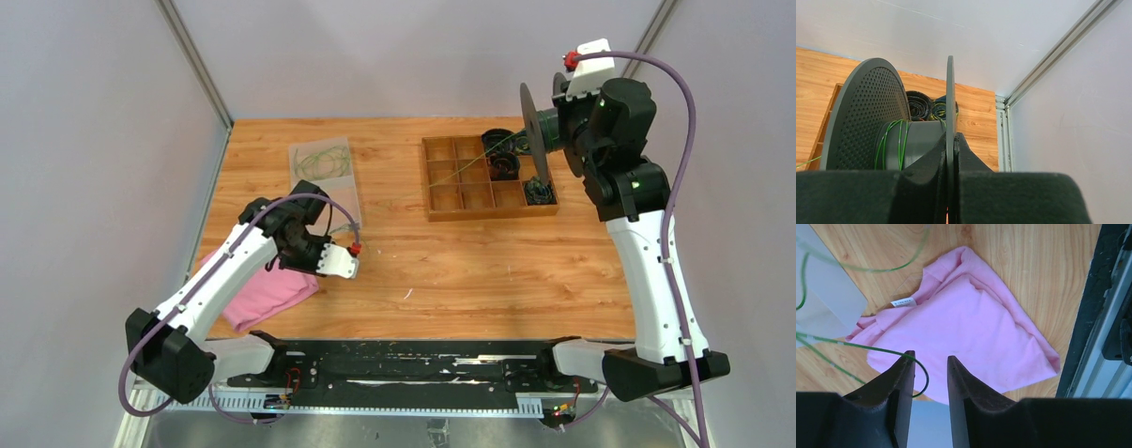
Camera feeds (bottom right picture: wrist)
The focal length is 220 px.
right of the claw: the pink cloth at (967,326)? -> Yes.
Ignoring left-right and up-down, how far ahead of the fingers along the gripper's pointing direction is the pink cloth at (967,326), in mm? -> 96 millimetres.
